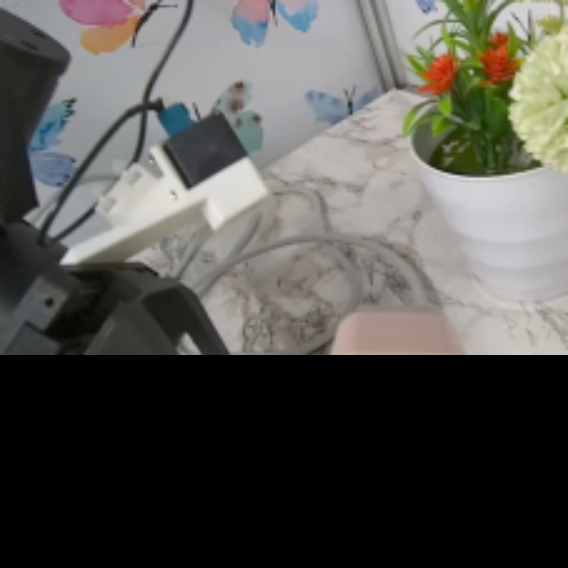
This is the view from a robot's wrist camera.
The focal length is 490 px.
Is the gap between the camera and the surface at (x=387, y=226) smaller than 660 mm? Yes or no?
yes
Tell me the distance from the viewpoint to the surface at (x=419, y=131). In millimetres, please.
approx. 323 mm
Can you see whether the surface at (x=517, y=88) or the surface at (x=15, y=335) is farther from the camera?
the surface at (x=517, y=88)
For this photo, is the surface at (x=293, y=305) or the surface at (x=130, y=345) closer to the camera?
the surface at (x=130, y=345)
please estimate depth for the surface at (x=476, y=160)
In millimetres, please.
approx. 308 mm
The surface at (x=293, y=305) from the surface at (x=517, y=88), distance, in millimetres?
approx. 264 mm
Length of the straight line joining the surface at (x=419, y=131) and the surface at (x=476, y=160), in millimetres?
approx. 43 mm
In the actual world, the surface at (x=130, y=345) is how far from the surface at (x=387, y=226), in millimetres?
approx. 308 mm
